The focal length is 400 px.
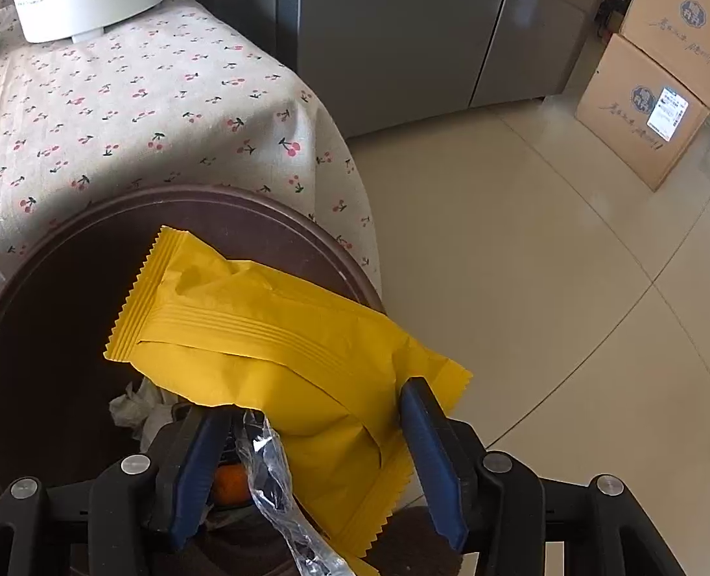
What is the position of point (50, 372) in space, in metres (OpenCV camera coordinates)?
(-0.228, 0.065, 0.233)

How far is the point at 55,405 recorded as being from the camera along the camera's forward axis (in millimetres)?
236

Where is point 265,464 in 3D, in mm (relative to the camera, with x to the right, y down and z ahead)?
(-23, 48, 98)

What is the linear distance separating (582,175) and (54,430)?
1022 millimetres

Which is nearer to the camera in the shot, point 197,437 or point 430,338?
point 197,437

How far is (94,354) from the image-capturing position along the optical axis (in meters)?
0.29

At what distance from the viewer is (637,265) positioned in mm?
683

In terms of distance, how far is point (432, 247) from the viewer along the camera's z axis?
61.3cm

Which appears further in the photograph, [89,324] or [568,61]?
[568,61]

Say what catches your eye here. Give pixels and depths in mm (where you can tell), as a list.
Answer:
- clear foil strip (308,530)
- bin (55,336): 236 mm
- yellow snack wrapper (275,336): 108 mm

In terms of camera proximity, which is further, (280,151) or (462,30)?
(462,30)

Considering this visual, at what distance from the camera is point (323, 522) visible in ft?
0.34

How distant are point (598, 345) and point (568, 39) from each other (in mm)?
746

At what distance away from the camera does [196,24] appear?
13.97 inches

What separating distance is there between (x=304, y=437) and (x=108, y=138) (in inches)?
9.54

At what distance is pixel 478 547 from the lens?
0.06m

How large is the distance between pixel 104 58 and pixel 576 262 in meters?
0.77

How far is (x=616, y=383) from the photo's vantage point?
54.1cm
